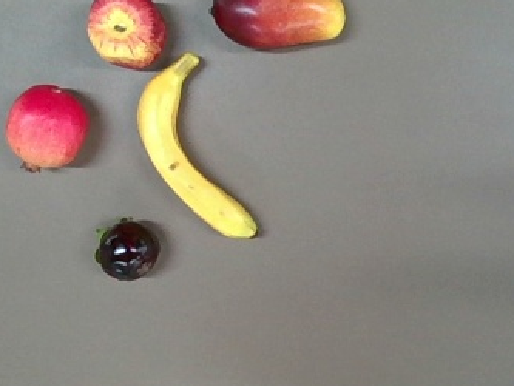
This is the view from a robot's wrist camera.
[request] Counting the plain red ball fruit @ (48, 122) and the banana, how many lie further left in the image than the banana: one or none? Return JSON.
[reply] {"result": "one"}
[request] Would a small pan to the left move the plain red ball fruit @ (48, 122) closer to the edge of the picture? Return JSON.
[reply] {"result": "no"}
